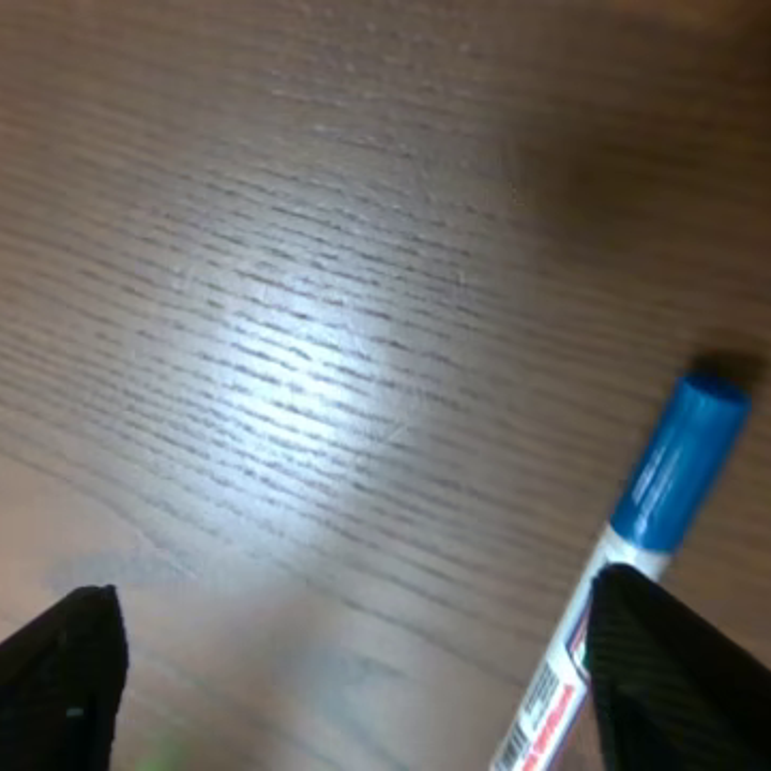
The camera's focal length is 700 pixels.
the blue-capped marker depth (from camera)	13.9 cm
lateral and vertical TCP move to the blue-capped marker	7.3 cm to the right; 0.5 cm up
